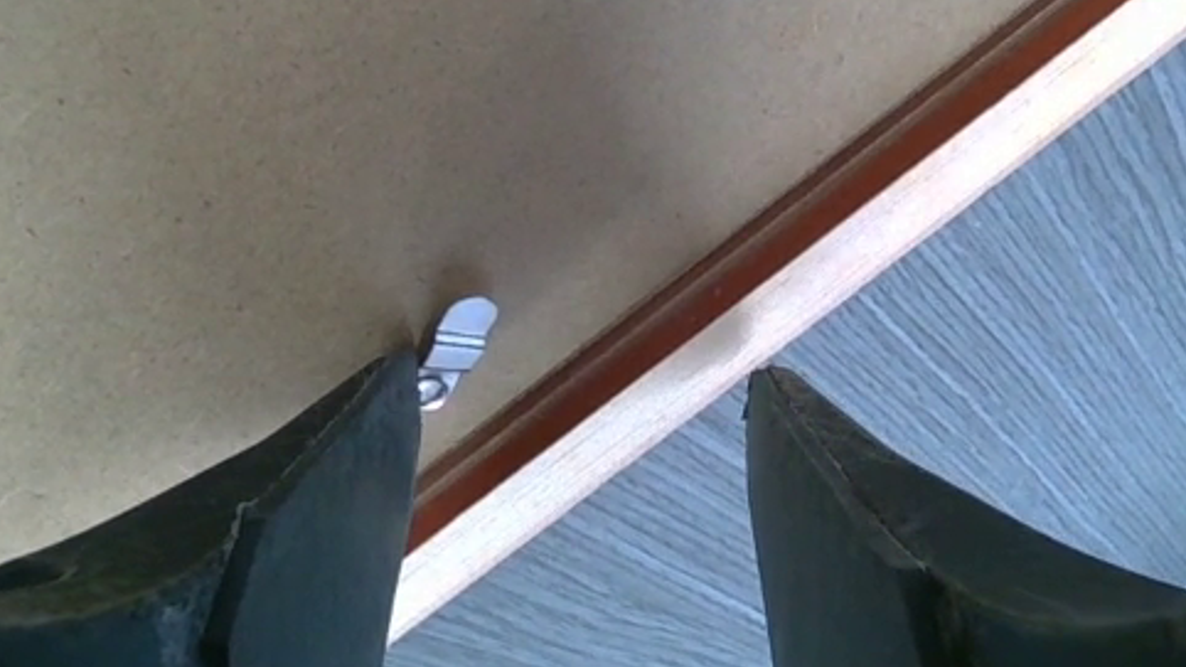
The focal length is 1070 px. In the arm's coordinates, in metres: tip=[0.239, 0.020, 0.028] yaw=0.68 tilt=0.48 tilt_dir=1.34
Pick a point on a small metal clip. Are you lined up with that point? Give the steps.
Small metal clip: pixel (456, 343)
Where the gripper would land: (533, 311)
Gap right in the image ≈ -0.013 m
Gap up in the image ≈ -0.001 m
Image right, in the arm's axes = (cos(yaw), sin(yaw)) = (cos(0.68), sin(0.68)) = (0.778, 0.629)
Image up, in the arm's axes = (-sin(yaw), cos(yaw)) = (-0.629, 0.778)
Move = gap right * image right + gap up * image up = -0.013 * (0.778, 0.629) + (-0.001) * (-0.629, 0.778) = (-0.009, -0.009) m
New position = tip + move = (0.239, 0.020) + (-0.009, -0.009) = (0.230, 0.011) m
Distance to move = sqrt((-0.009)^2 + (-0.009)^2) = 0.013 m
Lined up (within 0.02 m)? 0.013 < 0.02, so yes
